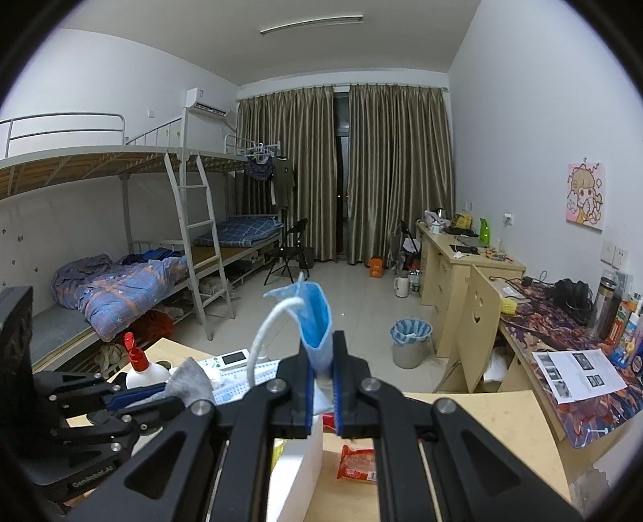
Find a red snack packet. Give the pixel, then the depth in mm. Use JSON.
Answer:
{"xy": [356, 468], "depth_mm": 249}

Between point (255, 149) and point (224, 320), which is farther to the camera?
point (255, 149)

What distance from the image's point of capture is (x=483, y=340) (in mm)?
693

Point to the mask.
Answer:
(316,317)

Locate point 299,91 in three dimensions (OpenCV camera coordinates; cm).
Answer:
(-34.5, -279.0, 299.9)

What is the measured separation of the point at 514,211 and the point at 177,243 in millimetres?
2640

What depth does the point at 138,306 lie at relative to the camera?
113.1cm

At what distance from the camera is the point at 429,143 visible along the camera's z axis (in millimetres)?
2829

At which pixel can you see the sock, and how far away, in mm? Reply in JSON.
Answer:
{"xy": [191, 382], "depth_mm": 155}

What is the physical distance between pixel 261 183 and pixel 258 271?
1420 mm

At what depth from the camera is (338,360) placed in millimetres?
94

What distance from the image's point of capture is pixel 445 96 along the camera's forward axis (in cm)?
252.8

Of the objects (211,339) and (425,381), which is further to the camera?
(211,339)

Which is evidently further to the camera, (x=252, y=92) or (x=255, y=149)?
(x=252, y=92)

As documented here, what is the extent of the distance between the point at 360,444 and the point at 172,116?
11.394 feet

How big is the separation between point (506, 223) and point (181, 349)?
209.8cm

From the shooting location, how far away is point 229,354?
1.626 ft

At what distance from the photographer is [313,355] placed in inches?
3.53

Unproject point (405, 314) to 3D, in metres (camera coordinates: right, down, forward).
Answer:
(0.778, 0.380, 2.186)

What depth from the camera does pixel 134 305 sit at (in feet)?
3.630
